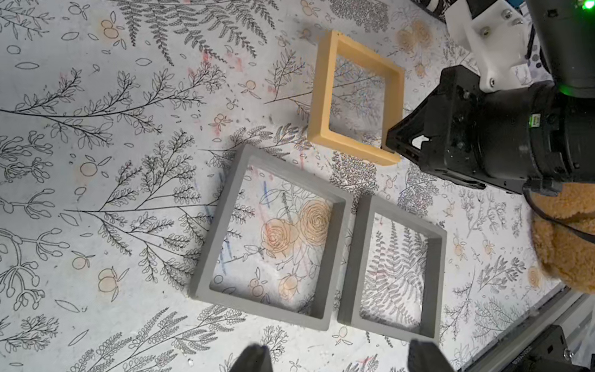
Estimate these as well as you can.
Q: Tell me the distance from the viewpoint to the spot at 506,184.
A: ~251 millimetres
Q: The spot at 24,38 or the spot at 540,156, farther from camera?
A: the spot at 24,38
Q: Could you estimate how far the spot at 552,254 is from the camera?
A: ~506 millimetres
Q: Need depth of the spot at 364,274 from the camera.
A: ~328 millimetres
